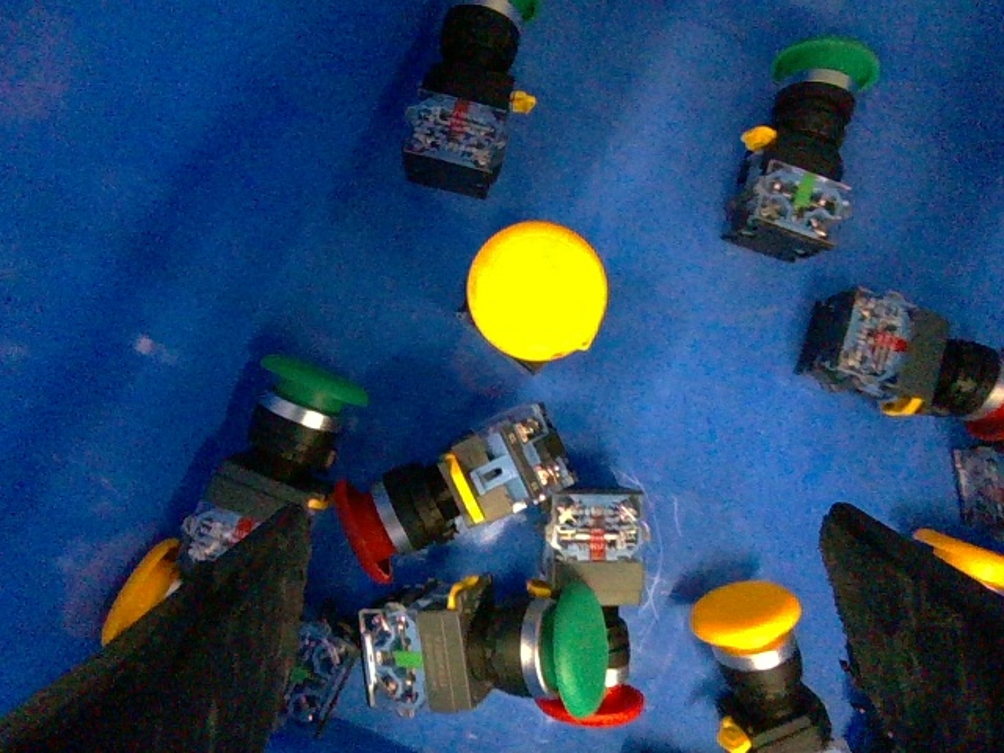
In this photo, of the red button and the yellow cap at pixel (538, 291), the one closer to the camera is the yellow cap.
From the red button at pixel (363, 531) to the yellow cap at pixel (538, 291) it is 9.2 centimeters.
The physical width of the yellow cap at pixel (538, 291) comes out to 3.6 centimeters.
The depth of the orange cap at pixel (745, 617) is 20.5 centimeters.
